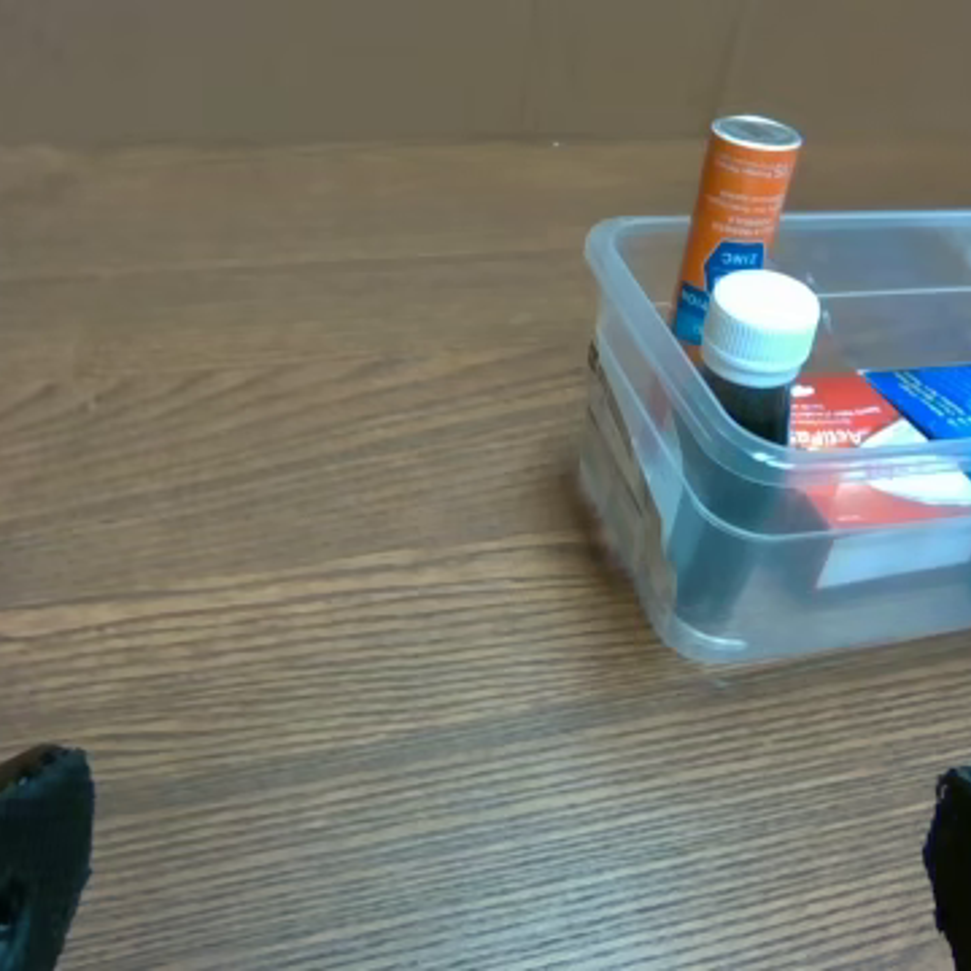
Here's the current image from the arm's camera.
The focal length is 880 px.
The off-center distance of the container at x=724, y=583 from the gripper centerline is 6.4 cm right.
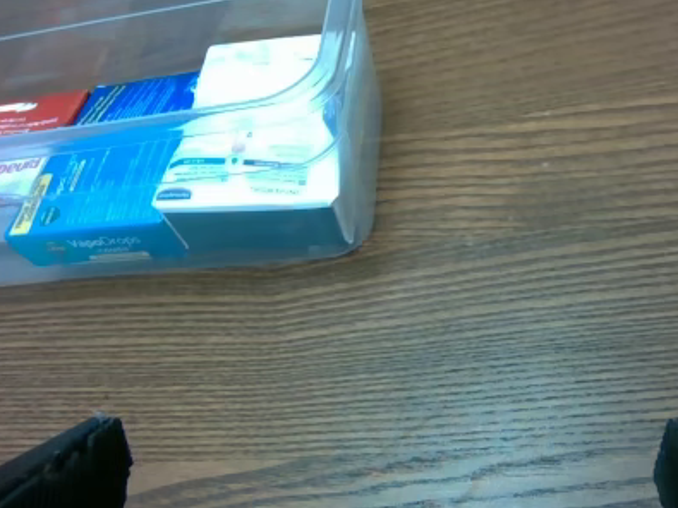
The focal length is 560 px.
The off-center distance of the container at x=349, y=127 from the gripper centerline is 1.7 cm left.
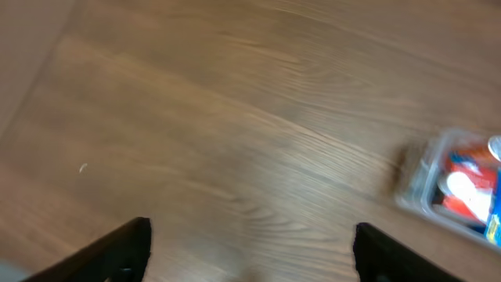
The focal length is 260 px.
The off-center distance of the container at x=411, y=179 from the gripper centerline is 25.1 cm right.
